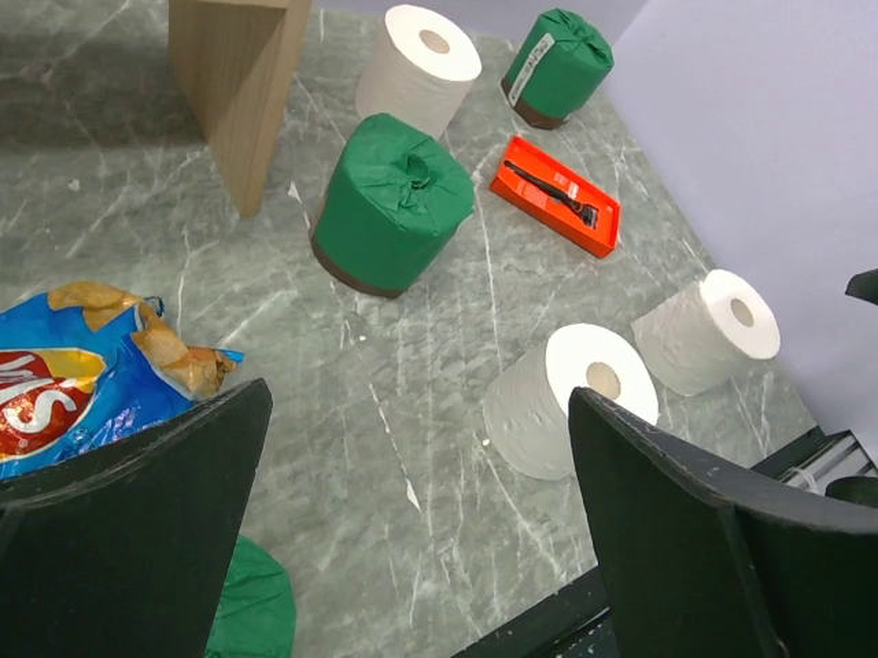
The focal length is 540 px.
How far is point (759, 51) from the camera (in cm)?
74.3
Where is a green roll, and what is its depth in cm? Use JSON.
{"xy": [398, 199], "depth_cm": 40.3}
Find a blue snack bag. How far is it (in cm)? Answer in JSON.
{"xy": [96, 370], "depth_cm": 28.8}
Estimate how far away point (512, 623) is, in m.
0.414
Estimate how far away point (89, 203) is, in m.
0.420
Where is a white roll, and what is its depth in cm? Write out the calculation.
Location: (421, 69)
Edges: (372, 54), (468, 91)
Span in the image = √((468 - 372)² + (91 - 54)²) = 103 px
Physical span ≈ 10.6 cm
Depth = focal length × physical span / span in the image = 540 × 10.6 / 103 = 55.6 cm
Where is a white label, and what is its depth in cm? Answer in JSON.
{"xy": [546, 41], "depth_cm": 67.3}
